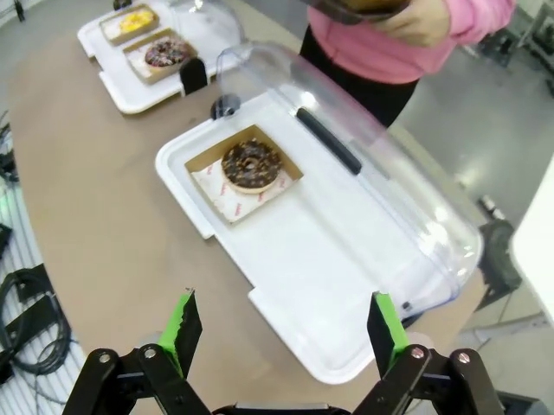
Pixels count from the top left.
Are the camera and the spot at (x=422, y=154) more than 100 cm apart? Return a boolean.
True
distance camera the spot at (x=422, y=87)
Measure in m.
2.03 m.
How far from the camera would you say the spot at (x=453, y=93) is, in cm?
208 cm.
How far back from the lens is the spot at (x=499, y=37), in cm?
235 cm.
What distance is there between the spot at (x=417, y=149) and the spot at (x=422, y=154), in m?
0.05 m.
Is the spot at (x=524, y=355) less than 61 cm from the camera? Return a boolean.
False
